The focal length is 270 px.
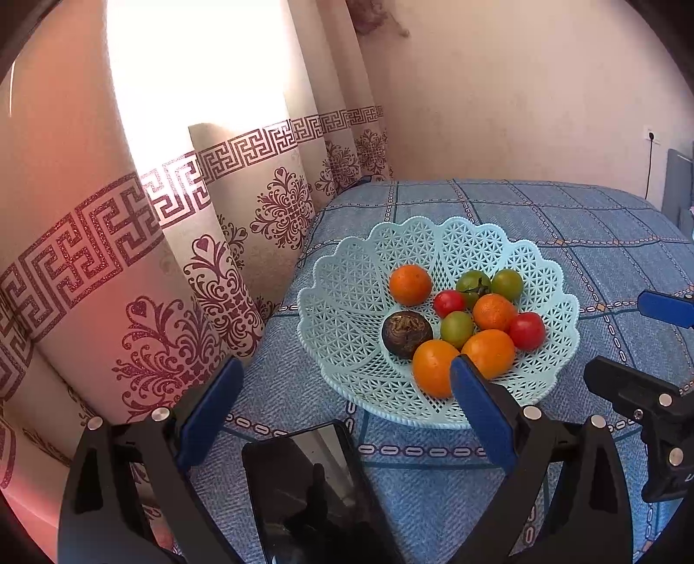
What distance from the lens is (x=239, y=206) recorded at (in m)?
0.37

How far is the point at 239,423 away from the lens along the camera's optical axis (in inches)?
6.94

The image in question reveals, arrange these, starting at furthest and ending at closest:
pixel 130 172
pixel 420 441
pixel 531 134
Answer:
pixel 531 134
pixel 420 441
pixel 130 172

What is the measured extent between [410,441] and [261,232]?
359 millimetres

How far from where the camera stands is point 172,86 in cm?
21.8

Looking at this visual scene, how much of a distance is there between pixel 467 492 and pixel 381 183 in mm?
563

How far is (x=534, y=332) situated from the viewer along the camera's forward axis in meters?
0.15

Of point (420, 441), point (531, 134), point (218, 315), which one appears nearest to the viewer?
point (420, 441)

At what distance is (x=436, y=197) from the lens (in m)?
0.43

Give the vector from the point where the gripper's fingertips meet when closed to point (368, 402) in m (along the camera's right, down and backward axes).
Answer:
(0.013, 0.028, -0.001)

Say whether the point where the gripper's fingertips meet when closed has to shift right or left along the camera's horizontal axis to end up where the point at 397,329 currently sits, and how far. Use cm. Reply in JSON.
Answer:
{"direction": "right", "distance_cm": 4.0}

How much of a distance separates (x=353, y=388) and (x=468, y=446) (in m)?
0.09

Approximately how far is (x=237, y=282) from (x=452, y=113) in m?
1.10

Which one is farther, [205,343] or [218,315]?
[218,315]

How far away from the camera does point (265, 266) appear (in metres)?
0.43

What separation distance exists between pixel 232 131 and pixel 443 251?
12.65 inches

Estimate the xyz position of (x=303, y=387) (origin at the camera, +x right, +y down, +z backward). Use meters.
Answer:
(-0.031, 0.080, -0.195)

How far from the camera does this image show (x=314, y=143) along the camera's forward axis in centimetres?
46.2

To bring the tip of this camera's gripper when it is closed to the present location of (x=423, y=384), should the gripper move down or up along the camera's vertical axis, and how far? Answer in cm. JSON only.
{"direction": "down", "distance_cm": 3.0}

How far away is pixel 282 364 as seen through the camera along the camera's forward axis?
21.3 cm

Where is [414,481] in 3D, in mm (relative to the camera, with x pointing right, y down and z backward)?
(42, 119, -125)

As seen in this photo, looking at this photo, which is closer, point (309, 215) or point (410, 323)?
point (410, 323)

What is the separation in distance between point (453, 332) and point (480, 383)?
0.10m

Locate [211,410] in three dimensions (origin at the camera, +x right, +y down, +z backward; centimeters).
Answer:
(-4.6, 4.4, -7.7)

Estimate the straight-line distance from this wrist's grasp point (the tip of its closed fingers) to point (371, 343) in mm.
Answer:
91

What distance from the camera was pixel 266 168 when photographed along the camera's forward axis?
35.3 cm

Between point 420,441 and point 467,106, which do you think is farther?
point 467,106
